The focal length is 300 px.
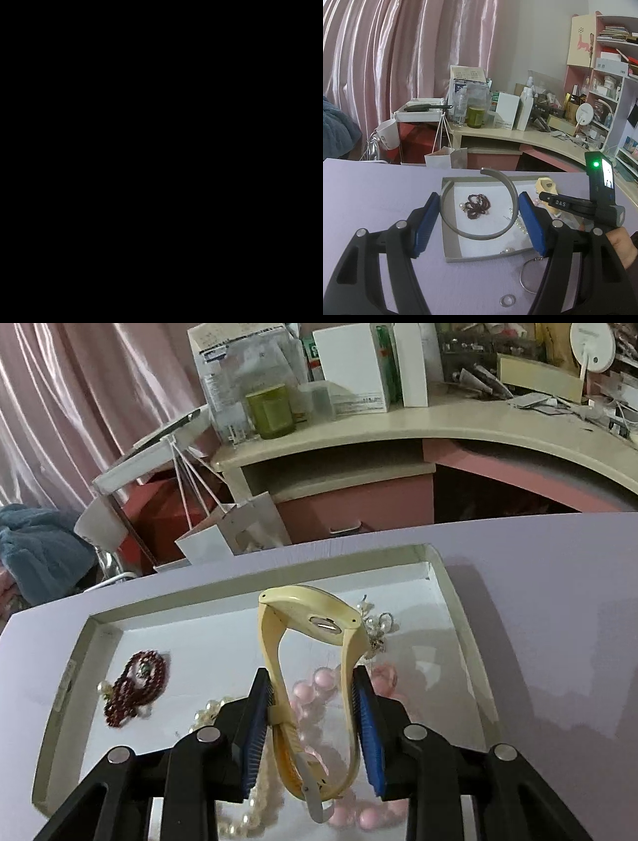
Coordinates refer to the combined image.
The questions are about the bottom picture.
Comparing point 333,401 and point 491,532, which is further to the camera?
point 333,401

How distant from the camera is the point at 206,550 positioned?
519mm

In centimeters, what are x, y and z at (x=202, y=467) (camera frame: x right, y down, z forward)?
(-20.7, -20.7, 49.0)

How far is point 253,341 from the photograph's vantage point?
435mm

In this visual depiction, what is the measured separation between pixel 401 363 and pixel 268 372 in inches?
9.82

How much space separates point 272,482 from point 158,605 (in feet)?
1.32

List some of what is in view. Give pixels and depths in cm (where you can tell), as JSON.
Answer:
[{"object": "pearl necklace", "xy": [257, 812]}, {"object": "pink bead bracelet", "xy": [329, 679]}, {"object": "tray", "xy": [58, 712]}, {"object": "yellow watch", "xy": [313, 604], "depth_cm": 11.9}, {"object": "dark red bracelet", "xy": [136, 687]}]

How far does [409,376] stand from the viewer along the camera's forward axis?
464 millimetres

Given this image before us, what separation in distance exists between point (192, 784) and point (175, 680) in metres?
0.16

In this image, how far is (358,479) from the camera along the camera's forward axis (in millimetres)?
542

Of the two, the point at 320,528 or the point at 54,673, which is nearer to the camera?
the point at 54,673

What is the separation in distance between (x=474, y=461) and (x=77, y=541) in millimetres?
1201

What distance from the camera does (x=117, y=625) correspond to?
235mm

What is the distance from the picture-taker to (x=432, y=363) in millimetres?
554

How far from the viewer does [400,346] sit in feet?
1.38

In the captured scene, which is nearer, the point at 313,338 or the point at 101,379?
the point at 313,338

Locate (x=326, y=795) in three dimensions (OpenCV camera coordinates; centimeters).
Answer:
(0.4, 8.4, 10.0)

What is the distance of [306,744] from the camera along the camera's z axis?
13.9 cm
